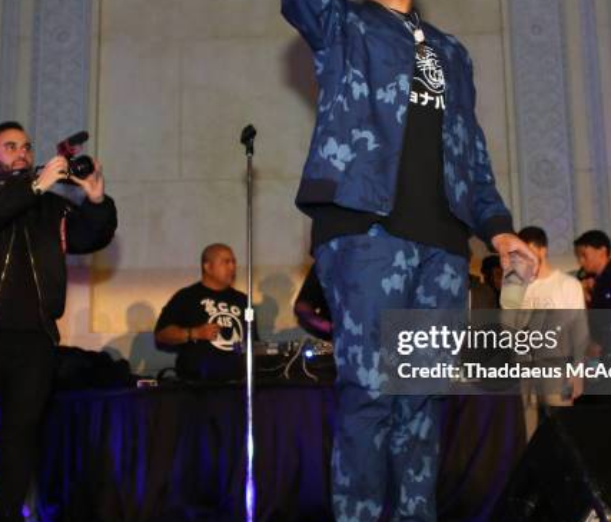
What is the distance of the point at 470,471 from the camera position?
15.6 feet

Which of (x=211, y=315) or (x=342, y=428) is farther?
(x=211, y=315)

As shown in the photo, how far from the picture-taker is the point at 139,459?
15.0ft

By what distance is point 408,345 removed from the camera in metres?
2.58

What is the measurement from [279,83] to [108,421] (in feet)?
8.95

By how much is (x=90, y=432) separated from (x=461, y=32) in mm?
3536

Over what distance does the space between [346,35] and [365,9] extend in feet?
0.38

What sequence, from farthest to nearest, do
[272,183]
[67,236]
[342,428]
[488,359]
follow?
[272,183], [488,359], [67,236], [342,428]

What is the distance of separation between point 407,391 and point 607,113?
171 inches

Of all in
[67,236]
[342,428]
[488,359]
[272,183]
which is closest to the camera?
[342,428]

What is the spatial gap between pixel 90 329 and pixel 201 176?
3.83 ft

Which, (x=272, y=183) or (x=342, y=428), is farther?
(x=272, y=183)

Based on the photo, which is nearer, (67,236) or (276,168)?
(67,236)

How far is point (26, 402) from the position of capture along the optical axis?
3639 mm

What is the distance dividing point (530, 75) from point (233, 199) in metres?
2.05

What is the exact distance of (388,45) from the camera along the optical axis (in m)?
2.70

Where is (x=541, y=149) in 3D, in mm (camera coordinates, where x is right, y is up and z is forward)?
(1489, 704, 6348)

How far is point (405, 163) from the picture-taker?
2.67 meters

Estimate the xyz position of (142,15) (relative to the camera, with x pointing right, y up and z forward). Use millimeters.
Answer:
(-1060, 1599, 6504)

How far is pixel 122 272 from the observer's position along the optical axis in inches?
246

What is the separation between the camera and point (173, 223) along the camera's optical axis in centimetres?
631

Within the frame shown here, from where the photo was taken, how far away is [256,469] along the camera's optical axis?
181 inches

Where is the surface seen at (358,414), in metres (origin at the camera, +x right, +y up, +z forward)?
(0.13, -0.38, 2.54)
